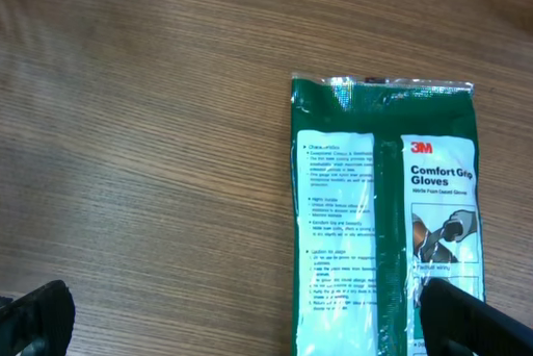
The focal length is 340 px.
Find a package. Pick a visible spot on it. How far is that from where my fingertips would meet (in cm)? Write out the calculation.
Where the fingertips would meet: pixel (246, 299), depth ≈ 9.5 cm
Package: pixel (384, 221), depth ≈ 22.1 cm
Ahead = object depth − fingertip depth = 22.1 − 9.5 = 12.6 cm
Right of the fingertips ≈ 9.0 cm
Down from the fingertips ≈ -0.7 cm
Total distance = √(ahead² + right² + down²) = √(12.6² + 9.0² + (-0.7)²) = 15.5 cm
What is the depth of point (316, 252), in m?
0.218
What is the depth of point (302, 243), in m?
0.219
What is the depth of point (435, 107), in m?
0.245
